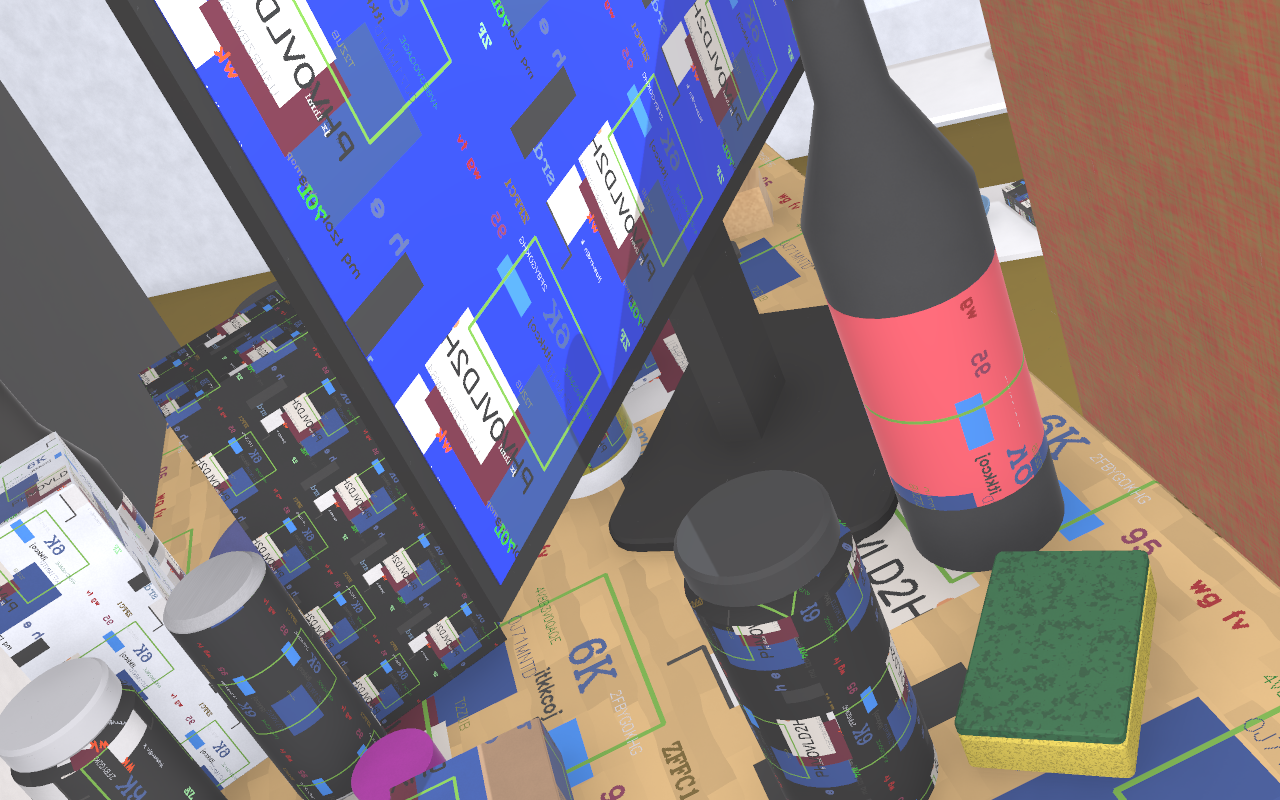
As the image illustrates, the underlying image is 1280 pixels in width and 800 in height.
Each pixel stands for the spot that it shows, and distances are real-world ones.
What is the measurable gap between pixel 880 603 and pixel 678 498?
153 mm

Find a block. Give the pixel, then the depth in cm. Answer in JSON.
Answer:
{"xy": [749, 208], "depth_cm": 99.3}

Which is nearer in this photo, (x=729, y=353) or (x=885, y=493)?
(x=885, y=493)

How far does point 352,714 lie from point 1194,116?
72.6 centimetres

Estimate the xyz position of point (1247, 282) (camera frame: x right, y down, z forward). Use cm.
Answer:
(46.1, -8.9, 100.2)

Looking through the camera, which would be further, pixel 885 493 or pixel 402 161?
pixel 885 493

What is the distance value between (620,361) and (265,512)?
0.18m

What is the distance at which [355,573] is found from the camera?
66.3 centimetres

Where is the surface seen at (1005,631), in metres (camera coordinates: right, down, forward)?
(0.155, 0.098, 0.558)

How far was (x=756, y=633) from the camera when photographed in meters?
0.47

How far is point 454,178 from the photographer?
1.674 ft

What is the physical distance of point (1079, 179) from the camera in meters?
1.20

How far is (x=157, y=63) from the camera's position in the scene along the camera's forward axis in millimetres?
392

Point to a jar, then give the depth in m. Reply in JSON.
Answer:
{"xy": [804, 640], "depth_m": 0.469}

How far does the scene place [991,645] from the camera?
1.820 ft

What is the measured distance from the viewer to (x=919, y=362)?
1.853ft

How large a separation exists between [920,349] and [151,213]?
3882mm

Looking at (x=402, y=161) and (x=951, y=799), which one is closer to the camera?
(x=402, y=161)

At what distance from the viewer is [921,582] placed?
63.9 centimetres
